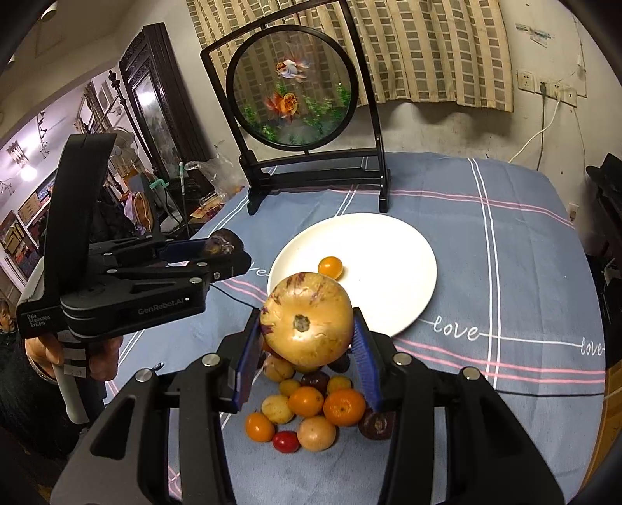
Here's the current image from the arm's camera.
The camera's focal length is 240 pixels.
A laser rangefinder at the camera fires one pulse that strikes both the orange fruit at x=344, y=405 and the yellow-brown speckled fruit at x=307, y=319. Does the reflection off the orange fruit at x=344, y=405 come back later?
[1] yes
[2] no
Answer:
[1]
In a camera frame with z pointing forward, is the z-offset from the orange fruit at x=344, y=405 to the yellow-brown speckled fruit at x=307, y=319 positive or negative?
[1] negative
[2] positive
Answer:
[1]
